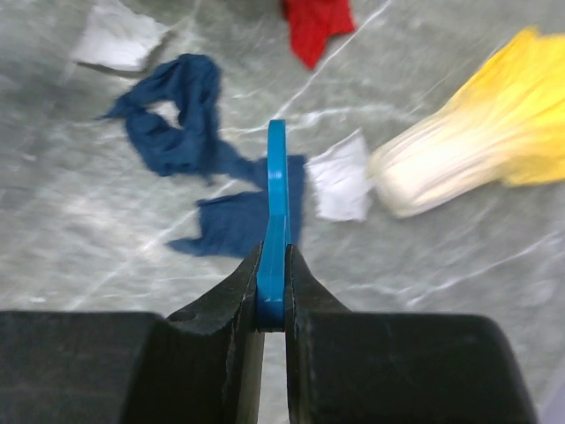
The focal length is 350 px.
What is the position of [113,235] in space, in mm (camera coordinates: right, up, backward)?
(-177, -26, -347)

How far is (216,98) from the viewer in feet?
1.128

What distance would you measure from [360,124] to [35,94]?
0.324 meters

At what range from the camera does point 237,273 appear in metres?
0.106

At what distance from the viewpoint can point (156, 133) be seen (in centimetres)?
33.0

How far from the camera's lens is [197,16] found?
0.342 m

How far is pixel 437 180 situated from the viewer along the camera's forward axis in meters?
0.284

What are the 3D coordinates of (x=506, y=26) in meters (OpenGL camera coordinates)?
(0.223, 0.188, -0.353)

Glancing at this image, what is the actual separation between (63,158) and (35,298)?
0.144m

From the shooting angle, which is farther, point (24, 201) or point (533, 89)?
point (24, 201)

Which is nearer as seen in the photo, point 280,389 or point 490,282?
point 280,389

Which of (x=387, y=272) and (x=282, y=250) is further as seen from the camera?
(x=387, y=272)

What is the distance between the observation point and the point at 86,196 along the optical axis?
13.58 inches

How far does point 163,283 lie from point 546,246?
0.401 meters

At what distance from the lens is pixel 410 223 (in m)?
0.357

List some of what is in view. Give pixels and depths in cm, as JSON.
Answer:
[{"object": "thin blue sweeper", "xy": [277, 177], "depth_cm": 15.9}]

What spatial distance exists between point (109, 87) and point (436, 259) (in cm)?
37.5

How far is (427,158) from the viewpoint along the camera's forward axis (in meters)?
0.282
